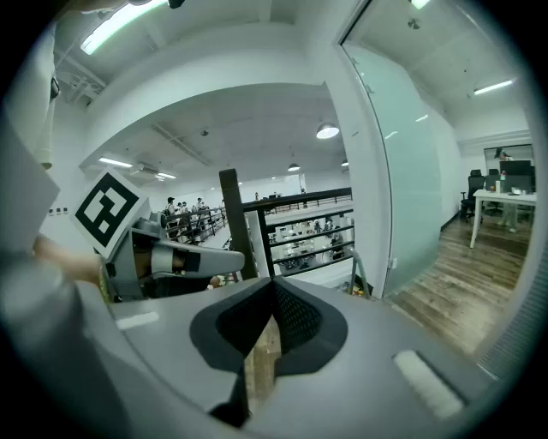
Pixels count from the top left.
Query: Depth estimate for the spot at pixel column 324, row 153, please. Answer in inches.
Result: 213.7 inches
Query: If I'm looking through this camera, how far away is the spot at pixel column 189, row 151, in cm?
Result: 383.2 centimetres
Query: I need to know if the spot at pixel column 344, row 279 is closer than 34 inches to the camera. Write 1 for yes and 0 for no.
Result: 0
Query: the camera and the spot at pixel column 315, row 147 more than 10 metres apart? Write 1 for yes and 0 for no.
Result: 0
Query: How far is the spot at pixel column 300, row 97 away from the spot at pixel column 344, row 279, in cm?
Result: 386.9 centimetres
